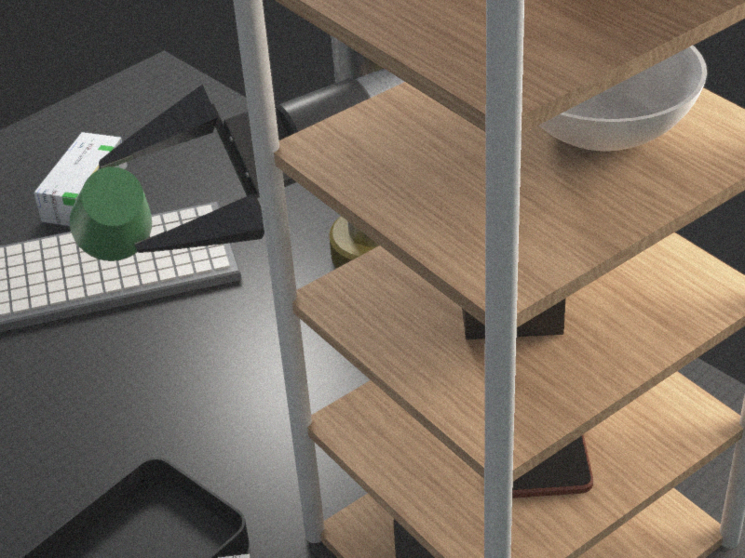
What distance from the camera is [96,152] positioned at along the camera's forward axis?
1519 mm

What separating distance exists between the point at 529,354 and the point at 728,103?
214 millimetres

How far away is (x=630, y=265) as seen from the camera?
0.964 metres

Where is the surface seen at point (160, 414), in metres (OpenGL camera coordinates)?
(-0.200, -0.128, -1.254)

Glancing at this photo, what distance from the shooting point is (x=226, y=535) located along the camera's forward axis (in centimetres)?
113.6

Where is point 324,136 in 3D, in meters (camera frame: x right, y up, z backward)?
(-0.032, 0.095, -0.879)

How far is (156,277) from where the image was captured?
1.382 m

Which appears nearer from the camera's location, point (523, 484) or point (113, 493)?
point (523, 484)

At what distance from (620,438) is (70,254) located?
0.672 meters

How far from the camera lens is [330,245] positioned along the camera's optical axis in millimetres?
1400

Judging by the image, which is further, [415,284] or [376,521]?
[376,521]

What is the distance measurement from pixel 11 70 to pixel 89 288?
82.46 inches

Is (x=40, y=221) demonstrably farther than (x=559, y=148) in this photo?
Yes

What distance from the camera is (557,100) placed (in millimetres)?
664

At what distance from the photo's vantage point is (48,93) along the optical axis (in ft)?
10.546

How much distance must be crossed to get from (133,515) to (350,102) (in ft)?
1.331

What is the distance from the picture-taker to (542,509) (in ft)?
3.163

